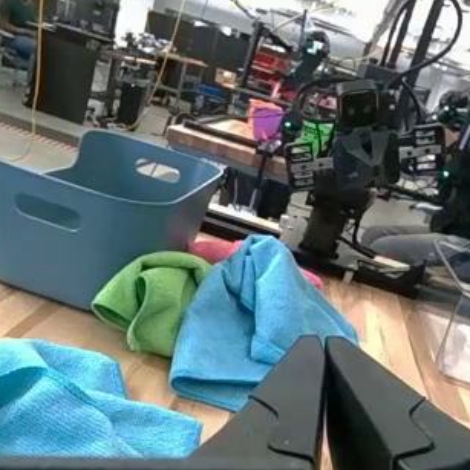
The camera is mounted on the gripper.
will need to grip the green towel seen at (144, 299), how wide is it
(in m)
I'd say 0.065m.
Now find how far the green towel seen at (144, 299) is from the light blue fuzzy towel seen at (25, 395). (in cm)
They're about 16.6cm apart.
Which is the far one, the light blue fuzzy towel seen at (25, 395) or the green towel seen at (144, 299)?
It would be the green towel.
